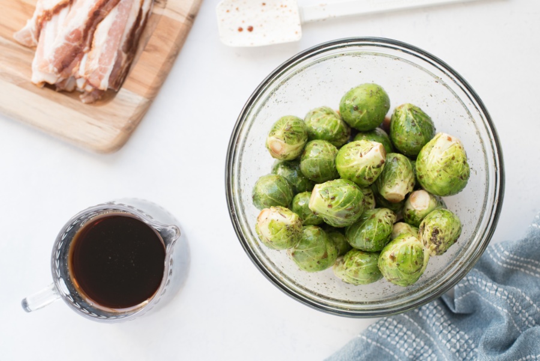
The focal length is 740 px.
Input: will need to grip the clear glass bowl rim, how wide is it
Give it in mm. Leave out the unit.
Output: 208
Input: will need to grip the pile of brussels sprouts, how wide is it
Give it in mm. Leave out the unit.
Output: 154
Input: will need to grip the brussels sprout @ (443, 166), how wide is it
Give it in mm. Leave out the unit.
Output: 37
Input: will need to grip the glass mixing bowl, how wide is it
Give it in mm. Leave out the unit.
Output: 213
Input: How far into the scene is the glass pitcher, counting from the camera in mm? Leave out the unit.
Output: 600
Input: Checking: how far is the pile of brussels sprouts from my camera right now in mm? Leave out the unit.
Output: 528
